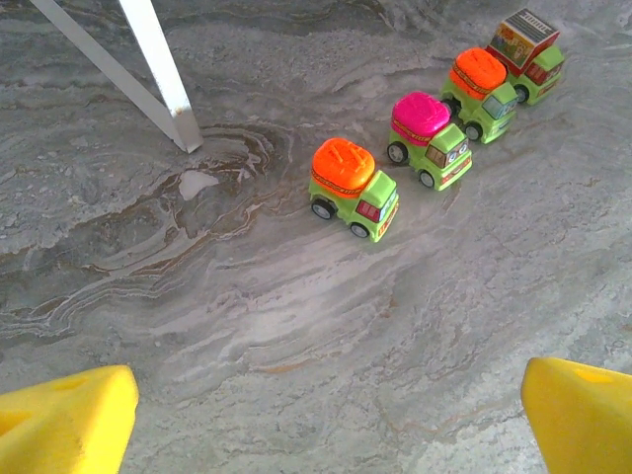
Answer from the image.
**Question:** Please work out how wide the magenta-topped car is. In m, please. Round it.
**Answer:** approx. 0.03 m

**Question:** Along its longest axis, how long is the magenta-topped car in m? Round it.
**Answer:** approx. 0.05 m

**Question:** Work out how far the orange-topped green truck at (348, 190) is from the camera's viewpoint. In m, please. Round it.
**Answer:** approx. 0.19 m

